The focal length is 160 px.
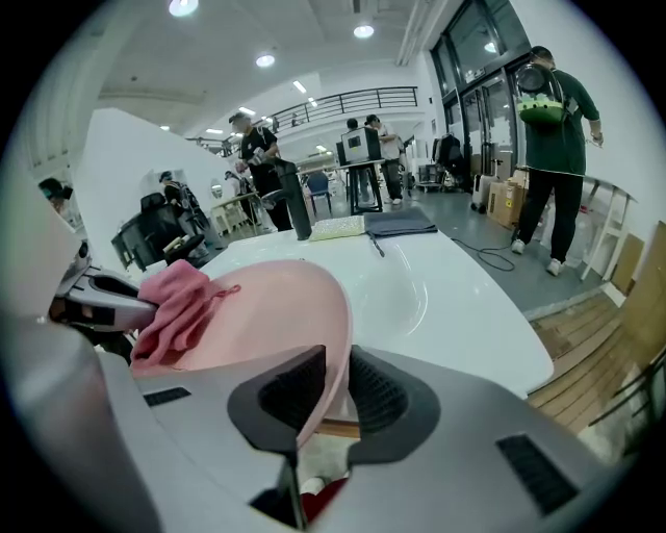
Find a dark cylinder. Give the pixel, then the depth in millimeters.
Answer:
(297, 203), 335 millimeters

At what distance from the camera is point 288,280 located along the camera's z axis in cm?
19.1

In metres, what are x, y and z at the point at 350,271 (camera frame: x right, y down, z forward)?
(0.020, 0.003, 0.240)

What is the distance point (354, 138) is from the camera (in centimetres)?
172.5

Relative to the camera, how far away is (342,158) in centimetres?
203.2

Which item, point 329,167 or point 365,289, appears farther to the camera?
point 329,167

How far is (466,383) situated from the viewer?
0.309 ft

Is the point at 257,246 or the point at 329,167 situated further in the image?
the point at 329,167

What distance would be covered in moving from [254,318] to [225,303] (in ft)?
0.17

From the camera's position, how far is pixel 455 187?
2906 mm

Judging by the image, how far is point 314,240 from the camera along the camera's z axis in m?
0.36

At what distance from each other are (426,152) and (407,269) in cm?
522.5

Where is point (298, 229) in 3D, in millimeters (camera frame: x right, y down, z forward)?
(-94, -96, 367)

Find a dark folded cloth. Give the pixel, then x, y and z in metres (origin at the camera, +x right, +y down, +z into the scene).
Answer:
[402, 221], at (0.145, -0.107, 0.328)

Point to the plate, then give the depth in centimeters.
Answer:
(259, 334), 15.9 centimeters

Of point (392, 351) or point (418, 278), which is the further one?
point (418, 278)

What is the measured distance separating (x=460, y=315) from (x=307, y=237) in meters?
0.34

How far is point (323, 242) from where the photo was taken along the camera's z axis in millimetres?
345

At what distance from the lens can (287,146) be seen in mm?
4043

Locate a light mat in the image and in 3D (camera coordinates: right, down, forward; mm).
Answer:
(338, 227), at (4, -99, 364)

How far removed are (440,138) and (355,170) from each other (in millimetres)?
2637
